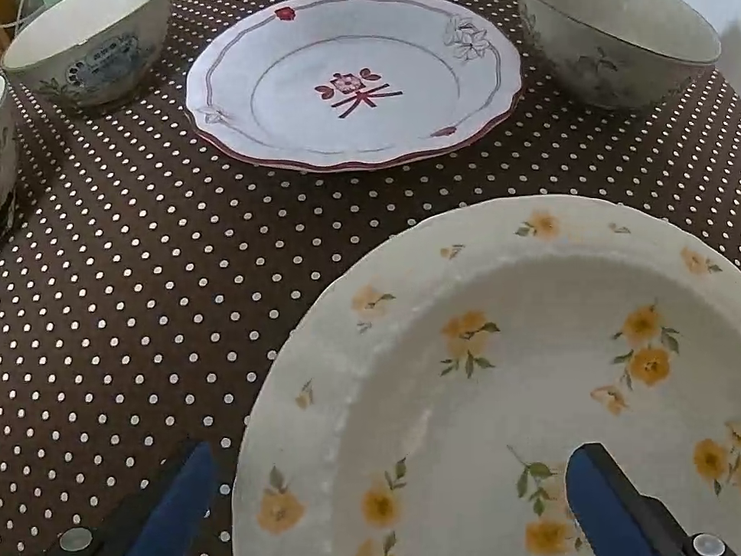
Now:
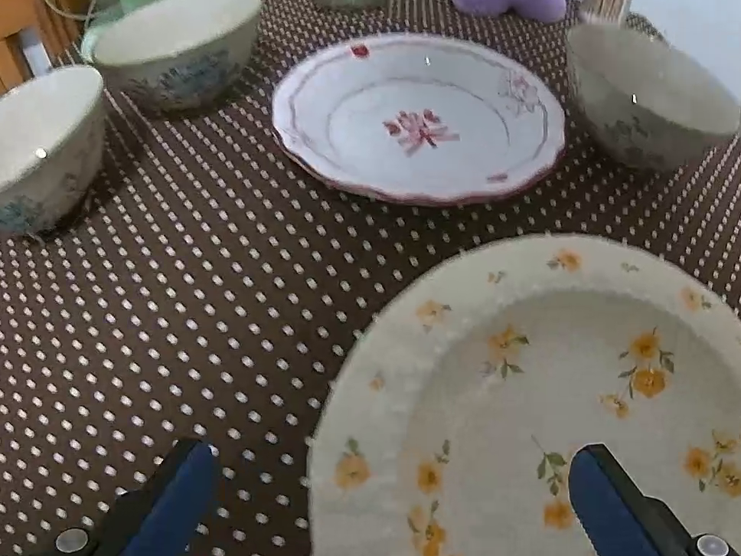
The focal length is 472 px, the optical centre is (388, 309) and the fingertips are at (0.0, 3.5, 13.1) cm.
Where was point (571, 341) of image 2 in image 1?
[551, 324]
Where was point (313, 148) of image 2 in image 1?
[231, 125]
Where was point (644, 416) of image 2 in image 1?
[645, 408]
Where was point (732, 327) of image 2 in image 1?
out of view
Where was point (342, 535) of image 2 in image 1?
out of view
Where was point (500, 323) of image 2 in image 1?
[459, 308]
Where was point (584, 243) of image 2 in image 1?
[560, 203]
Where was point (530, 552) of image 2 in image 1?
out of view
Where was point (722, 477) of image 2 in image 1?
[740, 475]
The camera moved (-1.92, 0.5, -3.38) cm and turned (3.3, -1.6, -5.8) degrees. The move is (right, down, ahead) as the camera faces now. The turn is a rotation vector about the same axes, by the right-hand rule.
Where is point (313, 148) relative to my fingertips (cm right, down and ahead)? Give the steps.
Same point in image 1: (231, 125)
Lens distortion: too large to triangulate
Depth: about 23.6 cm
Right of the camera: about -4.0 cm
Down from the camera: about -8.5 cm
Offset = (right, down, depth) - fingertips = (-4.0, -8.5, 23.6) - (0.0, 3.5, 13.1) = (-4.0, -12.0, 10.5) cm
Would the fingertips close on that exact spot? no
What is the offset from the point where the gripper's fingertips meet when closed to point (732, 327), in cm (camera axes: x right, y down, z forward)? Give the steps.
Same point in image 1: out of view, so can't triangulate
Depth: about 17.0 cm
Right of the camera: about 15.4 cm
Down from the camera: about 0.8 cm
Offset = (right, down, depth) - fingertips = (15.4, 0.8, 17.0) - (0.0, 3.5, 13.1) = (15.4, -2.7, 3.9) cm
Would the fingertips close on that exact spot? no
